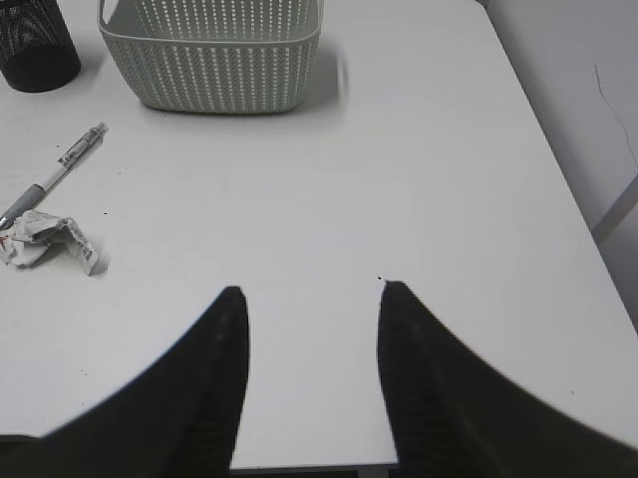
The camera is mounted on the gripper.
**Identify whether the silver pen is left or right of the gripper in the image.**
My answer: left.

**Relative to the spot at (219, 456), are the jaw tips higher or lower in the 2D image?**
In the 2D image, the jaw tips appear higher than the spot at (219, 456).

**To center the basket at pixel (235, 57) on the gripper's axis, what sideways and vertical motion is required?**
6.5 cm left and 2.6 cm up in the gripper's own frame.

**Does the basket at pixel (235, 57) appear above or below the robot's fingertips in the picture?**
In the picture, the basket at pixel (235, 57) is above the robot's fingertips.

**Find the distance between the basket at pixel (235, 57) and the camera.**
Estimated at 43.4 cm.

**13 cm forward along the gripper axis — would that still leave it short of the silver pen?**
yes

